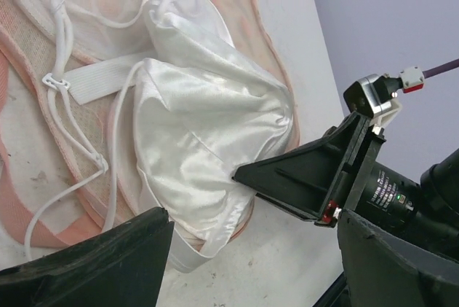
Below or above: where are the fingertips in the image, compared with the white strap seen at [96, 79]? The fingertips appear below the white strap seen at [96, 79] in the image.
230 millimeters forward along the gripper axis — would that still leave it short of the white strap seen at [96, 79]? Nope.
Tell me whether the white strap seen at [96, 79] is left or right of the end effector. Going by the photo, left.
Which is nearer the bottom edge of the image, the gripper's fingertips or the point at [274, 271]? The point at [274, 271] is closer to the bottom edge than the gripper's fingertips.
